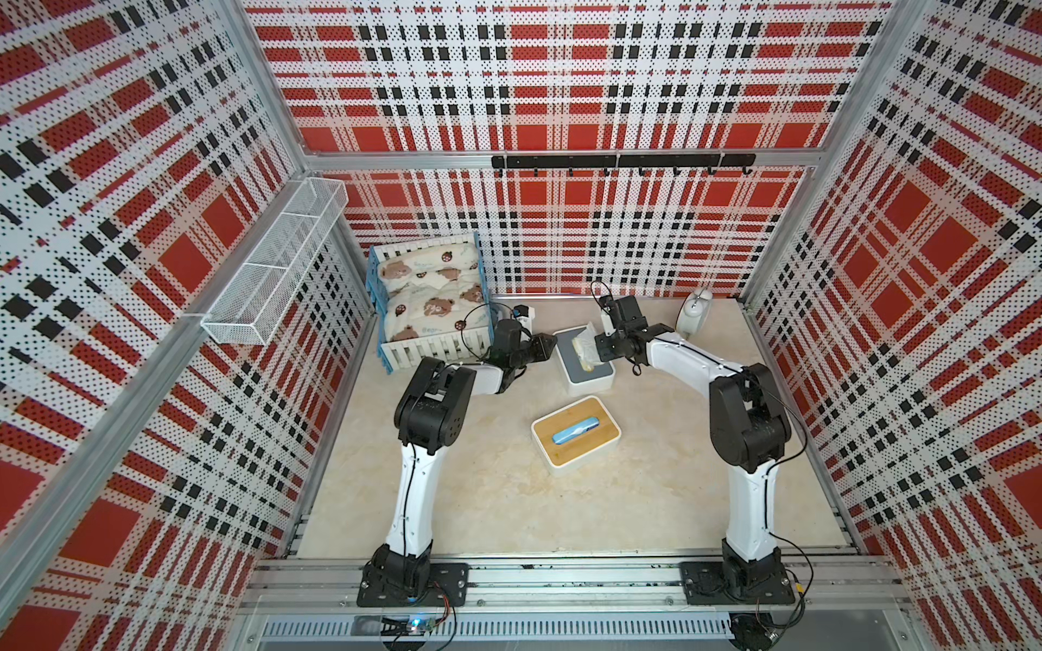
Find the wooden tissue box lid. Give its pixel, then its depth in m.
(564, 434), 0.898 m
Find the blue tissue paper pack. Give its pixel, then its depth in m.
(565, 435), 0.897 m
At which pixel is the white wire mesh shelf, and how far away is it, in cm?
(249, 313), 69.5 cm
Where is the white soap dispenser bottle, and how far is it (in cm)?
(694, 312), 105.2 cm
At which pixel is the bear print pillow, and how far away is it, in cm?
(438, 289), 114.5 cm
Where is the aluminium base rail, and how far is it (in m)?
(514, 603), 0.743 m
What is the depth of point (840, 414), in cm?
89.8
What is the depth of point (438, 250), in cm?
109.0
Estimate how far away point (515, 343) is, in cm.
88.5
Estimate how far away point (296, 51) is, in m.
0.762
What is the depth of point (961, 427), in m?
0.640
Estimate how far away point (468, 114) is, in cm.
85.6
